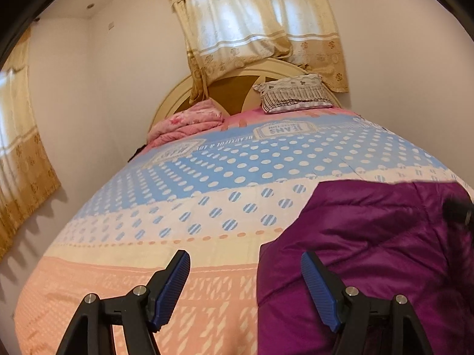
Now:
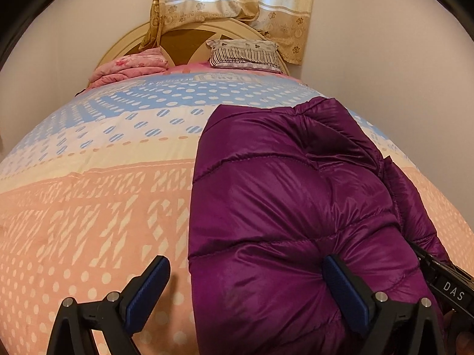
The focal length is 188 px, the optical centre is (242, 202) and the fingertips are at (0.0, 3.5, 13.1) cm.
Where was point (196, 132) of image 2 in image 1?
[271, 224]
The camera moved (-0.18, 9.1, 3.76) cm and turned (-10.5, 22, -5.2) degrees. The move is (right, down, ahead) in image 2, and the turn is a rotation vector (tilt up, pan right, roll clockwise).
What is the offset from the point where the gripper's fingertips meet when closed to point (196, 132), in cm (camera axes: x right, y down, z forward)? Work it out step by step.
Match in image 1: (271, 224)
Lens distortion: too large to triangulate
Depth ≈ 28.4 cm
Right of the camera ≈ -7.5 cm
Down from the camera ≈ -11.4 cm
From the fingertips = (right, down, depth) − fingertips = (-7.5, -11.4, 28.4) − (0.0, 3.5, 13.1) = (-7.5, -14.9, 15.3) cm
Between the fingers? no
